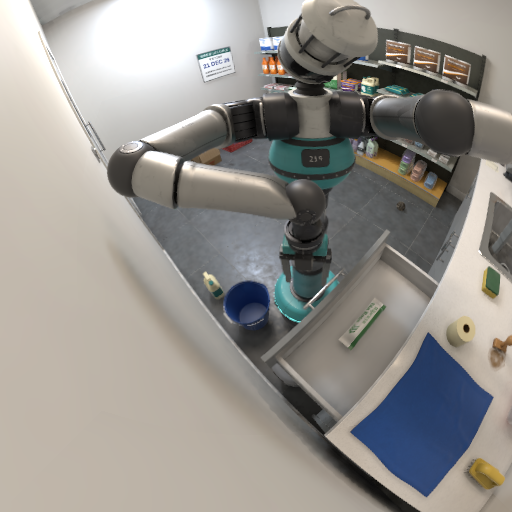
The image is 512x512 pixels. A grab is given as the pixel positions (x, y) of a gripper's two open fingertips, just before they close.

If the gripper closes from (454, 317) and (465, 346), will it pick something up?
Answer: Yes

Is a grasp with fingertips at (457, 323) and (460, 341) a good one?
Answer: No

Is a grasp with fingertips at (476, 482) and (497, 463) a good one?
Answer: Yes

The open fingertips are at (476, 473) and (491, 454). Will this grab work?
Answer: No

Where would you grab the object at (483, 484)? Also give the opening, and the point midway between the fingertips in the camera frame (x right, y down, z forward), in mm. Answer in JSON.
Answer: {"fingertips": [[479, 485], [496, 462]], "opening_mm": 73, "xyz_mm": [572, 536, 139]}

